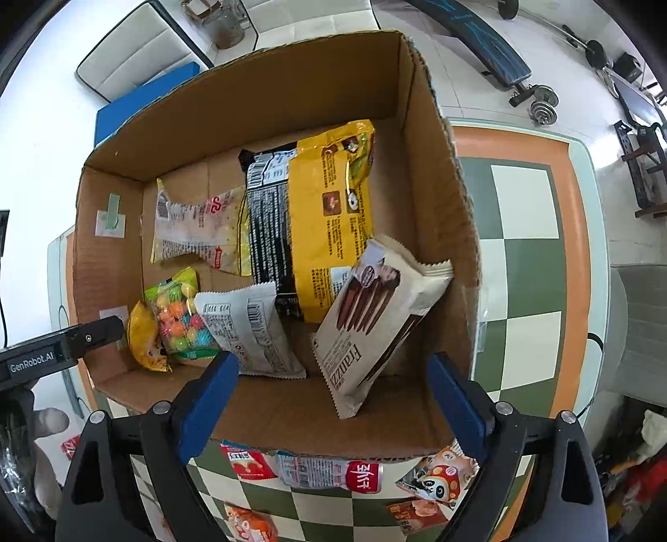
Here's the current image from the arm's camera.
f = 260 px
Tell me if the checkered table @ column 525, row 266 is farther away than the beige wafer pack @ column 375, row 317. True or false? true
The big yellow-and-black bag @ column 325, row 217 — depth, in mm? 170 mm
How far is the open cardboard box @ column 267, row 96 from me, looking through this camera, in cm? 15.3 cm
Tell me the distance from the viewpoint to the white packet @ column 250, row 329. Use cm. 18.2 cm
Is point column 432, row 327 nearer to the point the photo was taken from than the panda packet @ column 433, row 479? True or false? true
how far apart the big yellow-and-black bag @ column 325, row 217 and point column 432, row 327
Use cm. 10.3 cm
